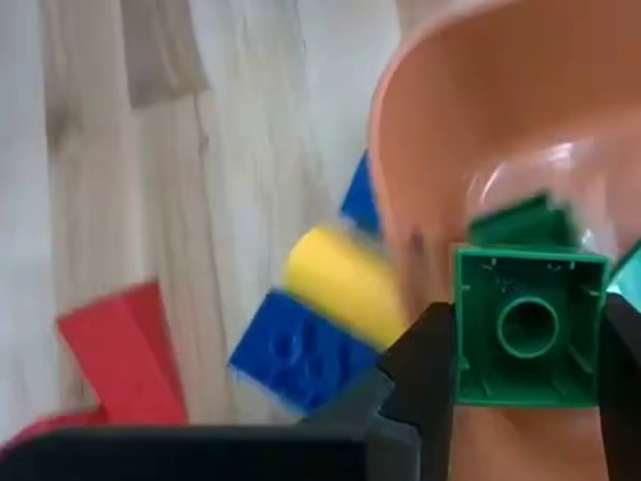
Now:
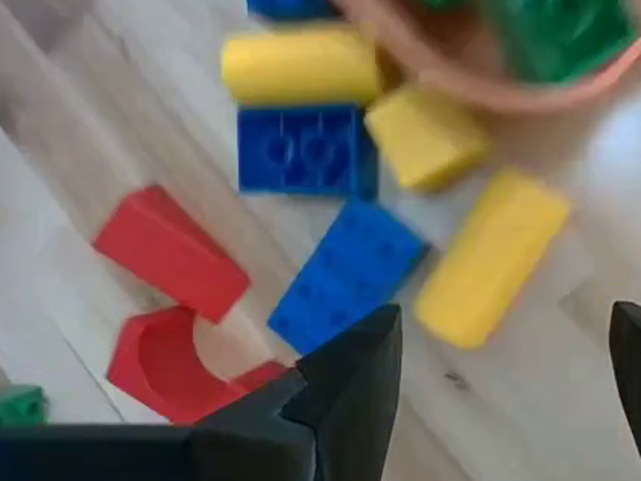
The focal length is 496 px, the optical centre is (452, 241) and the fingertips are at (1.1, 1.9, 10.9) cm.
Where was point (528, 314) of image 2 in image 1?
out of view
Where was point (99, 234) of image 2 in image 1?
[69, 315]
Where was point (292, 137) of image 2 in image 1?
[303, 345]
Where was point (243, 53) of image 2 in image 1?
[305, 251]
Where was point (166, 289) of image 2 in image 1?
[100, 394]
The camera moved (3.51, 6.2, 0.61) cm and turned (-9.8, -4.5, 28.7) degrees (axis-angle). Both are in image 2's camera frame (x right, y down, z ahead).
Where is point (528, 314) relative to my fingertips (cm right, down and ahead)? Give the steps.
Same point in image 1: out of view, so can't triangulate
Depth by eye ≈ 18.6 cm
Right of the camera = (x - centre x) · depth / focal length = (528 - 452) · 18.6 / 496 = 2.9 cm
Down from the camera = (y - centre y) · depth / focal length = (314 - 241) · 18.6 / 496 = 2.7 cm
From the fingertips = (right, down, depth) - fingertips = (2.9, 2.7, 18.6) - (1.1, 1.9, 10.9) = (1.8, 0.8, 7.7) cm
Would the fingertips close on that exact spot? no
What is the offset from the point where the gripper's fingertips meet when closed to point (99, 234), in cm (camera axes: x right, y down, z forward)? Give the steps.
Same point in image 1: (69, 315)
Lens distortion: small
Corrected for the turn = (69, 315) rotated by (9.8, 4.5, -28.7) degrees = (194, 382)
Parallax in y = 382 - 234 = 148 px
Pixels from centre = 382 - 241 = 141 px
Depth = (focal length · move down - pixels from centre · move ahead) / parallax = (496 · 6.2 - 141 · 0.61) / 148 = (3075.2 - 86.01) / 148 = 2989.19 / 148 = 20.2 cm
Right of the camera ≈ -14.6 cm
Down from the camera ≈ -0.3 cm
From the fingertips = (right, down, depth) - fingertips = (-14.6, -0.3, 20.2) - (1.1, 1.9, 10.9) = (-15.7, -2.2, 9.3) cm
Would the fingertips close on that exact spot? no
